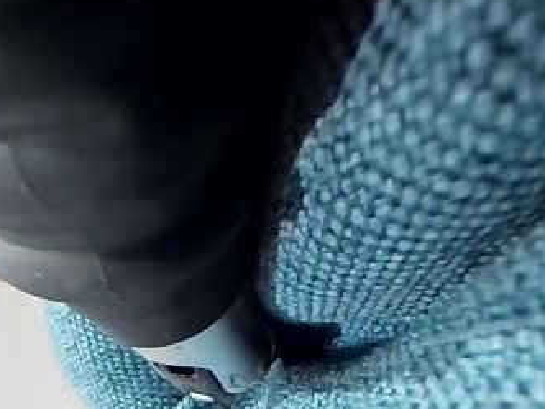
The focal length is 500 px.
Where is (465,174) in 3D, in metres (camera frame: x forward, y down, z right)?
(0.041, -0.002, 0.015)

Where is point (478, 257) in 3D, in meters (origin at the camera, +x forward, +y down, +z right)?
(0.049, 0.005, 0.020)

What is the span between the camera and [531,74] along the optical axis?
0.04m

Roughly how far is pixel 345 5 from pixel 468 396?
0.116ft

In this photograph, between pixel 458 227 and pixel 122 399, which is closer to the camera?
pixel 458 227

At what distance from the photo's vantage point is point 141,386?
105 mm

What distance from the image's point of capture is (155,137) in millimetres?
42

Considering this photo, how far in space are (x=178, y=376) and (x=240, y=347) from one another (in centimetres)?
2.0

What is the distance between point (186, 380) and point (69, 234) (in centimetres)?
4.9

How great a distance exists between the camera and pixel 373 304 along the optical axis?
0.06 meters

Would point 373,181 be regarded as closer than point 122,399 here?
Yes

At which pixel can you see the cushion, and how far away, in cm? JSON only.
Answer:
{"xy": [517, 378], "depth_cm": 4.1}

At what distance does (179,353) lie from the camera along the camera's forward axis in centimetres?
7.8

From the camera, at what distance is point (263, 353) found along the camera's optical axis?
0.08m

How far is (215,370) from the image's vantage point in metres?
0.08

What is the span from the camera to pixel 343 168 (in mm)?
47

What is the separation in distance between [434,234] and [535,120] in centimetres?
1.3
